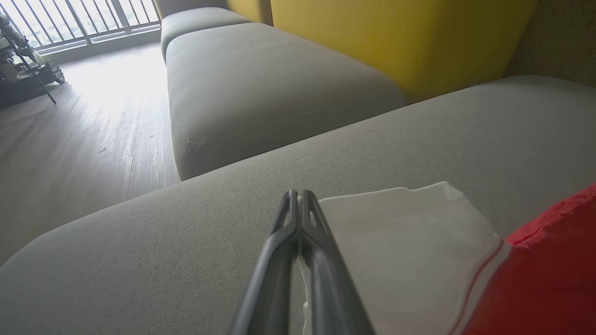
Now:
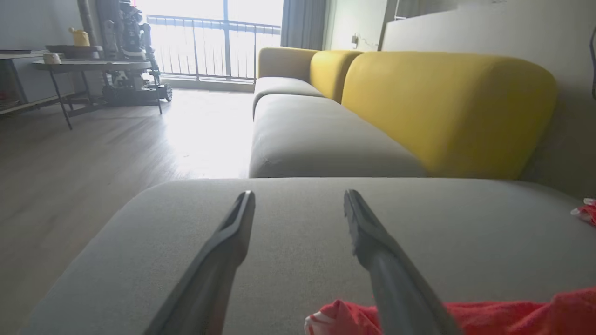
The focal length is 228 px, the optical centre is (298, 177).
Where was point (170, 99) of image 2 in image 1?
[61, 79]
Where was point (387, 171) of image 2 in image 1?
[358, 107]
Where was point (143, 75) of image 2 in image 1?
[13, 59]
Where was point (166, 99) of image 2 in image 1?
[57, 81]
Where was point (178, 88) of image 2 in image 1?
[69, 61]
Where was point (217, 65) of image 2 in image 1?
[106, 18]
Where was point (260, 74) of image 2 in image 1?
[163, 14]
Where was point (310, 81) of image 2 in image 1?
[227, 5]
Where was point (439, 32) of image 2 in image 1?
out of view
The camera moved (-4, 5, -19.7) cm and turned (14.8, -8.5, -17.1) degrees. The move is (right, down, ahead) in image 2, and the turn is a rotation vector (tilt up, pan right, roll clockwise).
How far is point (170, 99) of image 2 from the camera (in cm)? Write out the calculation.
Match in image 1: (61, 79)
Lens distortion: too large to triangulate
Depth ~ 265.6 cm
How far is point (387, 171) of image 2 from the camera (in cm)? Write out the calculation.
Match in image 1: (358, 107)
Lens distortion: small
Corrected for the turn = (358, 107) rotated by (-14.8, 8.5, 17.1) degrees = (403, 191)
Parallax in y = 191 - 171 = 20 px
Pixels from centre = 191 - 177 = 14 px
Depth = (focal length * move down - pixels from centre * move ahead) / parallax = (228 * 5 - 14 * (-19.7)) / 20 = (1140 - (-275.8)) / 20 = 1415.8 / 20 = 70.8 cm
